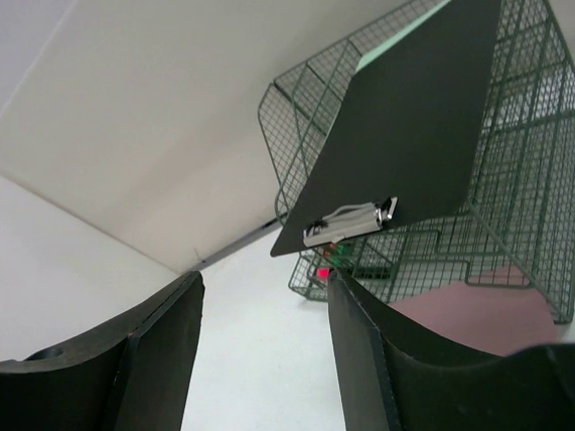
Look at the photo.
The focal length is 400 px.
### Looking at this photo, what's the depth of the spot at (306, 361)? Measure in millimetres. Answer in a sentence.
The spot at (306, 361) lies at roughly 612 millimetres from the camera.

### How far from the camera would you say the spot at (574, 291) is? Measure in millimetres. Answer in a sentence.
The spot at (574, 291) lies at roughly 407 millimetres from the camera.

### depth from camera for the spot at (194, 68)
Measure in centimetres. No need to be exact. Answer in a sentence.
The z-distance from the camera to the spot at (194, 68) is 70 centimetres.

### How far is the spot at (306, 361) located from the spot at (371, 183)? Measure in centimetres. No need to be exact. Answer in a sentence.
The real-world distance between the spot at (306, 361) and the spot at (371, 183) is approximately 37 centimetres.

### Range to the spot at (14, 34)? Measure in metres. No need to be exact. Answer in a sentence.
Seen from the camera, the spot at (14, 34) lies at a depth of 0.67 metres.

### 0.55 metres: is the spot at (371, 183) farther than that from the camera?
No.

